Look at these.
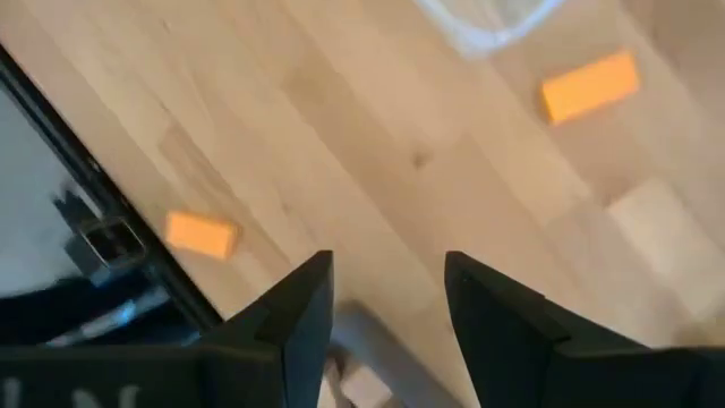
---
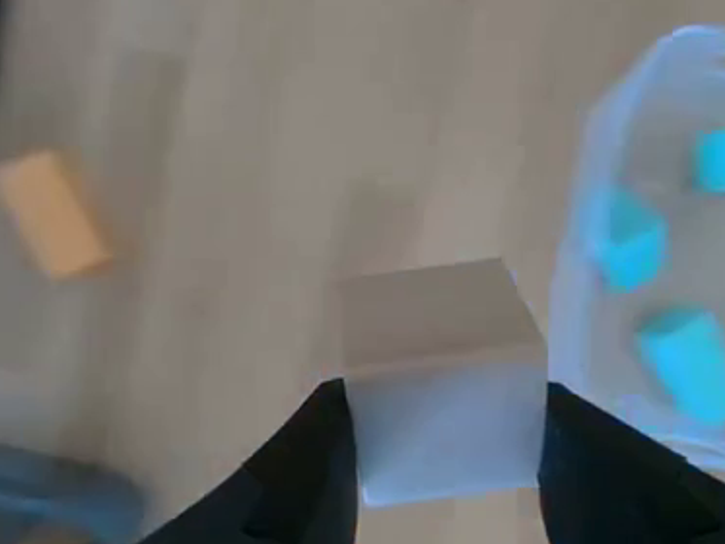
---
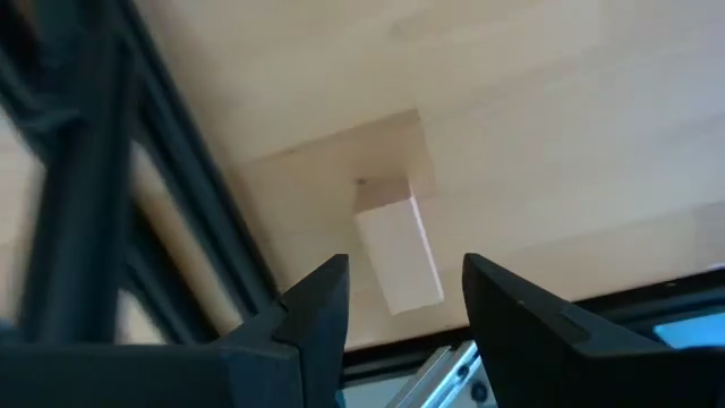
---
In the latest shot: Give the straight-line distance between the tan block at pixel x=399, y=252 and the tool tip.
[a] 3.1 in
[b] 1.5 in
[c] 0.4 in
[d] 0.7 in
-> a
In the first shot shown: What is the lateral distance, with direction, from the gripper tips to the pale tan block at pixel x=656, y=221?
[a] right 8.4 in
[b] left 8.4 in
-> a
